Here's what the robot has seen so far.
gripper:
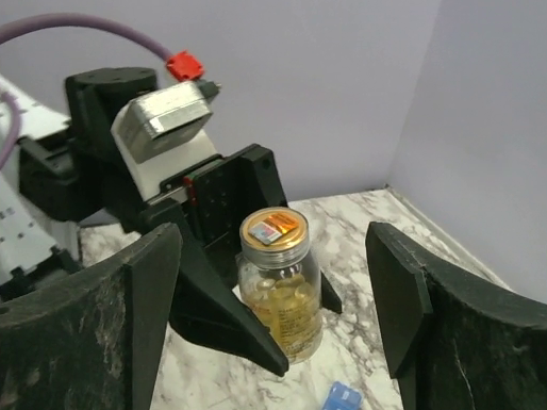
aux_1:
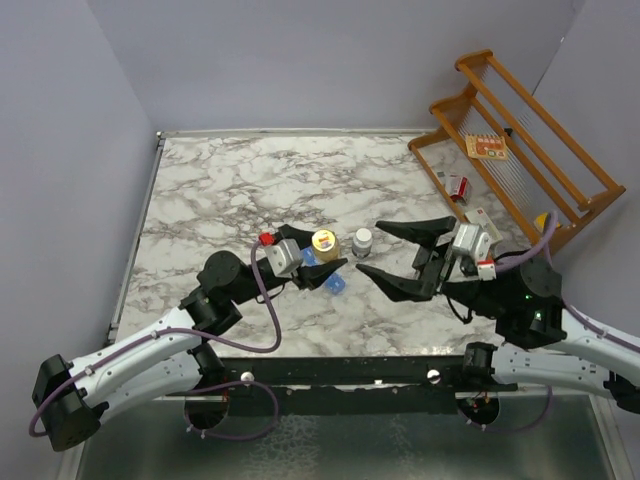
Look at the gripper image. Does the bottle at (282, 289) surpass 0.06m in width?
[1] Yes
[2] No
[2] No
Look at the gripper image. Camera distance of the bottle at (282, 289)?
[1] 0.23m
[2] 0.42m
[1] 0.23m
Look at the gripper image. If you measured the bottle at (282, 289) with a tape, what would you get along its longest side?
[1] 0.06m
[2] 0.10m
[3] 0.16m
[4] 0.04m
[2] 0.10m
